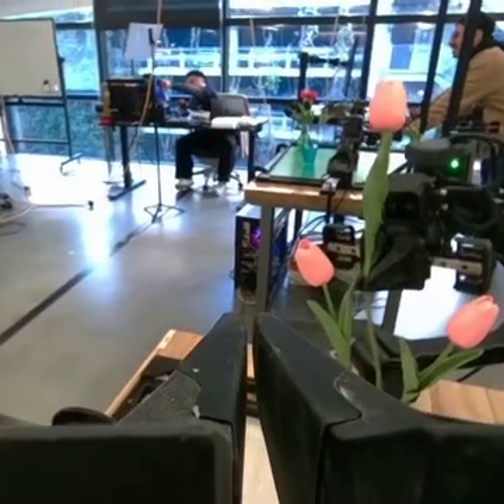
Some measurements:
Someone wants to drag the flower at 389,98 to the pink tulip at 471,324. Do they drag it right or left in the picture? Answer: Right.
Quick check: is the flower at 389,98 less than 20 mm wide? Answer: No.
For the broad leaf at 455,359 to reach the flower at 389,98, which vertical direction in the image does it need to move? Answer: Up.
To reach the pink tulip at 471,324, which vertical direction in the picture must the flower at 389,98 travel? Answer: Down.
